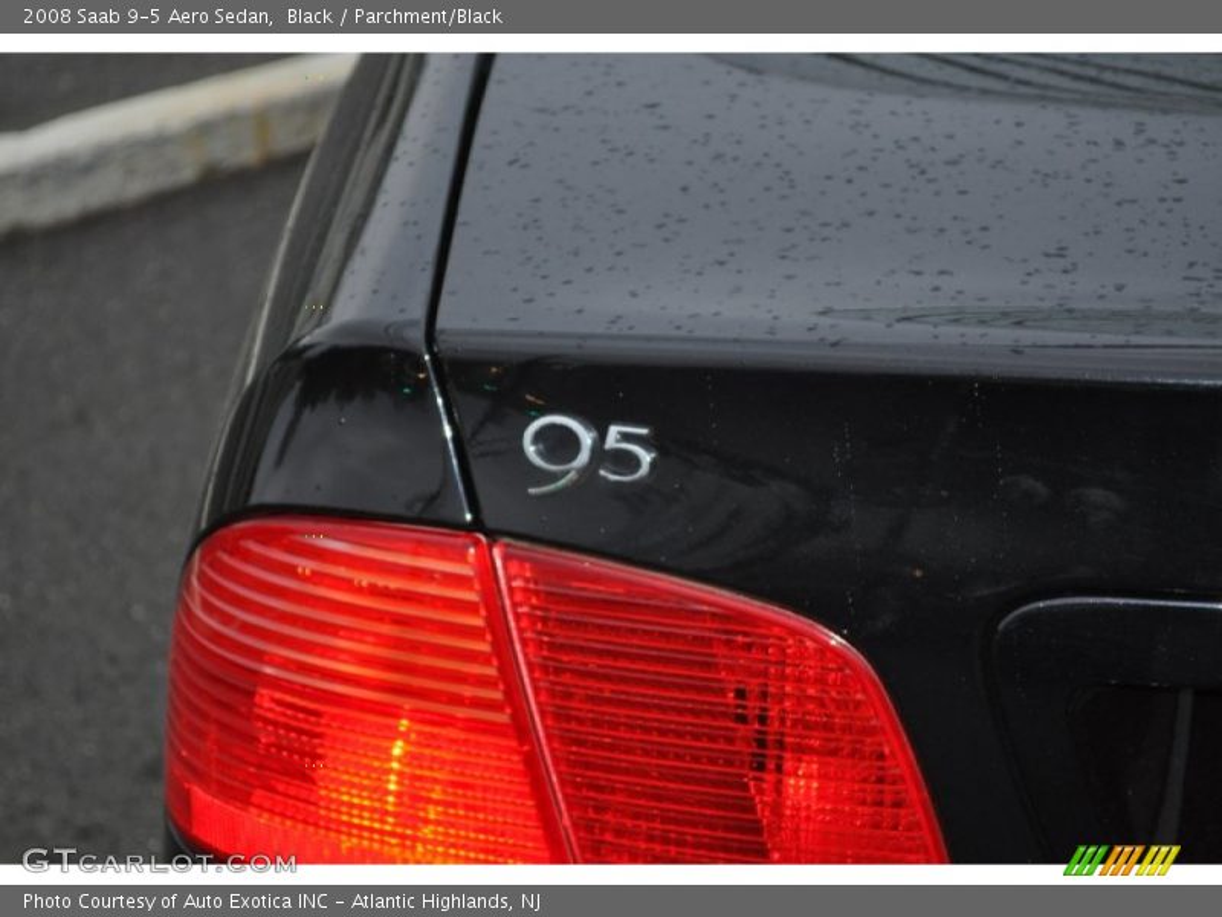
<question>Does the red tail light lens near (515, 712) fall at a range of less than 0.8 m from the camera?</question>
<answer>no</answer>
<question>what is distance of pixel (1008, 540) to the camera</question>
<answer>Pixel (1008, 540) sits 1.57 m from the camera.</answer>
<question>What depth does the camera see the chrome 95 badge at?</question>
<answer>Looking through the camera, the chrome 95 badge is about 1.59 m away.</answer>
<question>Distance of pixel (436, 631) from the lens?</question>
<answer>In camera coordinates, pixel (436, 631) has a depth of 1.65 m.</answer>
<question>Pixel (704, 657) is less than 3.1 m from camera, true?</question>
<answer>yes</answer>
<question>Let me know the depth of pixel (1131, 216).</question>
<answer>The depth at pixel (1131, 216) is 1.70 m.</answer>
<question>Distance from the chrome 95 badge near (585, 451) to the red tail light lens near (515, 712)?</question>
<answer>Going straight from the red tail light lens near (515, 712) to the chrome 95 badge near (585, 451) covers 0.18 m.</answer>
